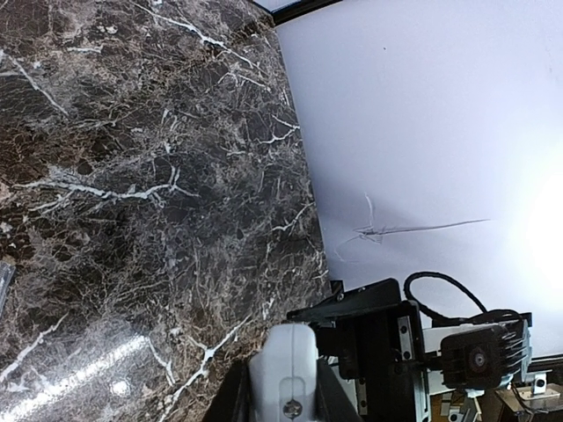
Which is closer to the camera if you compare the surface at x=98, y=106 and the surface at x=354, y=230? Answer in a sentence.
When the surface at x=98, y=106 and the surface at x=354, y=230 are compared by distance to the camera, the closer is the surface at x=98, y=106.
Is the surface at x=31, y=62 located more distant from the camera compared to the surface at x=274, y=248? Write 1 for yes and 0 for no.
0
What distance is there between the surface at x=31, y=62 and the surface at x=406, y=331 in millimetres? Answer in a sentence.
In the real scene, the surface at x=31, y=62 and the surface at x=406, y=331 are separated by 398 millimeters, point to point.
